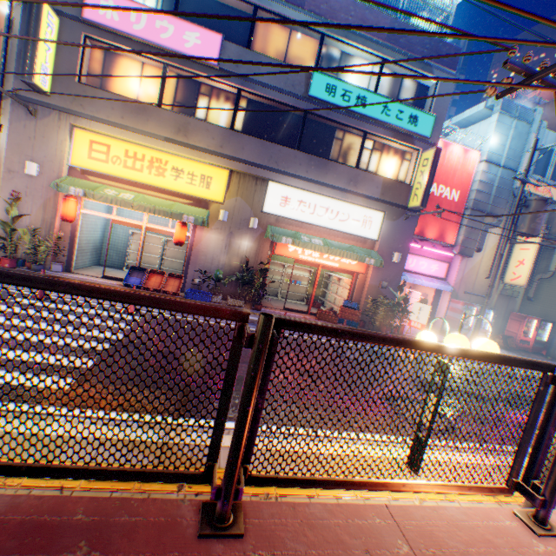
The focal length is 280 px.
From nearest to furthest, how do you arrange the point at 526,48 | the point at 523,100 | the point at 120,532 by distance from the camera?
the point at 120,532, the point at 523,100, the point at 526,48

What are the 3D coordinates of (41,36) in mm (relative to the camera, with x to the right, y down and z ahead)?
(-7398, -7534, 8688)

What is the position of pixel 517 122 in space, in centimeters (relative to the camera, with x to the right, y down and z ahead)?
(1258, -819, 1461)

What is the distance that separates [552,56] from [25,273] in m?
85.4

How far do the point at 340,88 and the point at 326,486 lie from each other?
13274 mm

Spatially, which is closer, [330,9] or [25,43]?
[25,43]

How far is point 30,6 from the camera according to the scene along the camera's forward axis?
847 cm

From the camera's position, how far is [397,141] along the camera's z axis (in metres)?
12.1

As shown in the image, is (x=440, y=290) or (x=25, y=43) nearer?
(x=25, y=43)

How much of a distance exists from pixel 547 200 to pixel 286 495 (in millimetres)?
15028

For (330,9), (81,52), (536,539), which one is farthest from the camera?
(330,9)

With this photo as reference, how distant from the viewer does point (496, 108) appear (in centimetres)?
1448

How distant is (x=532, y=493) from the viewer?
7.21 feet

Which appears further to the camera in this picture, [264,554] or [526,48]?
[526,48]

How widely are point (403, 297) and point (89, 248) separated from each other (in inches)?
561

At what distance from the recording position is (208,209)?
11.4 meters

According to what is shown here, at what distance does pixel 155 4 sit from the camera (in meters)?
10.3

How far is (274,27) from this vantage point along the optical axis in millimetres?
11156

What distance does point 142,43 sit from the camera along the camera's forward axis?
32.4 ft

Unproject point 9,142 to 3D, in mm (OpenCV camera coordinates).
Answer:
(-9279, -4662, 9594)

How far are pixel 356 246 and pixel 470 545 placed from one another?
11624 mm

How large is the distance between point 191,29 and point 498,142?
15467 mm

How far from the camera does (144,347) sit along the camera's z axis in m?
6.41
